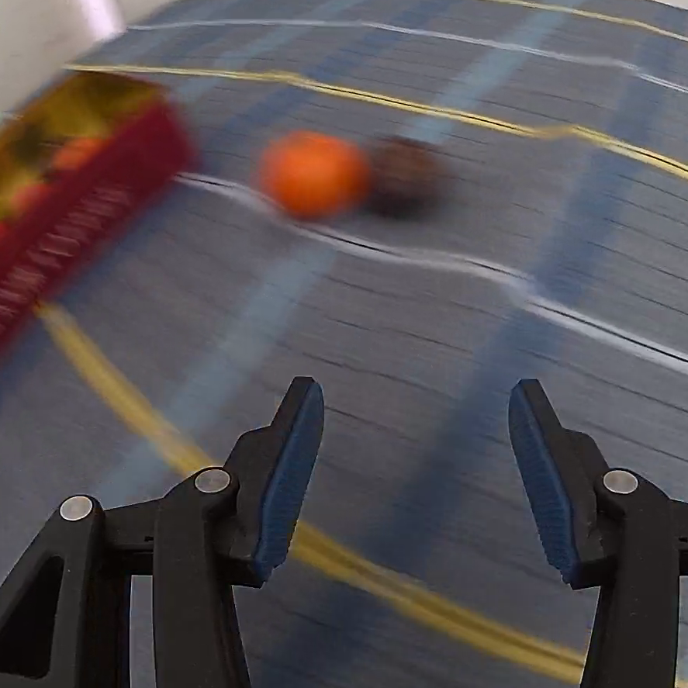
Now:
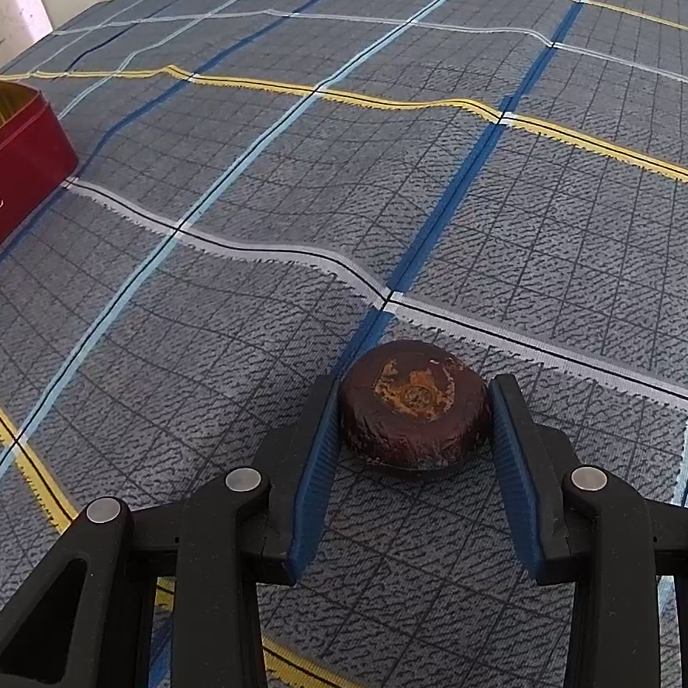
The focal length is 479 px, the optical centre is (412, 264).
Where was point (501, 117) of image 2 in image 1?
[616, 148]
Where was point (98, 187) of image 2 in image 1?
[236, 186]
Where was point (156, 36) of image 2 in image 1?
[255, 39]
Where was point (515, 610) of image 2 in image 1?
hidden
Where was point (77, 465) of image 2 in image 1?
hidden
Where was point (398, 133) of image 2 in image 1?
[527, 155]
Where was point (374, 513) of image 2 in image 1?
hidden
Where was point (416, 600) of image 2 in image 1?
hidden
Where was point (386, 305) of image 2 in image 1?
[545, 312]
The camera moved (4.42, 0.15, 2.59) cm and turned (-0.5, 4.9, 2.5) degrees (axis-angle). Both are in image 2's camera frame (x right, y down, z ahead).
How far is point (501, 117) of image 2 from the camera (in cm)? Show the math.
Match in image 1: (616, 148)
Lens distortion: too large to triangulate
Depth ≈ 21.6 cm
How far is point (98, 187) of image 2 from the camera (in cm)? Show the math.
Match in image 1: (236, 186)
Lens distortion: too large to triangulate
Depth ≈ 20.6 cm
